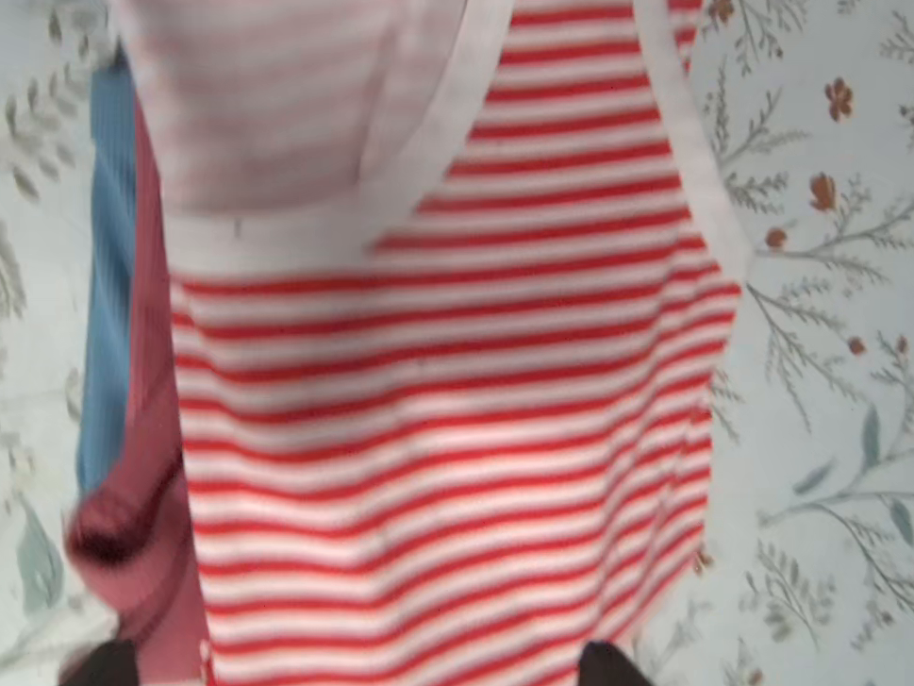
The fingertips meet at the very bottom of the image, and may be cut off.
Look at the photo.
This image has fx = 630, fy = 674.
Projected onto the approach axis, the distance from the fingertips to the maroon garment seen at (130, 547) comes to 5 cm.
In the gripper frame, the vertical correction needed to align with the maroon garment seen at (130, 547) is 3 cm down.
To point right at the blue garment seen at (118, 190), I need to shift 7 cm left and 4 cm up.
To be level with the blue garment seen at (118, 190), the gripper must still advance 11 cm.
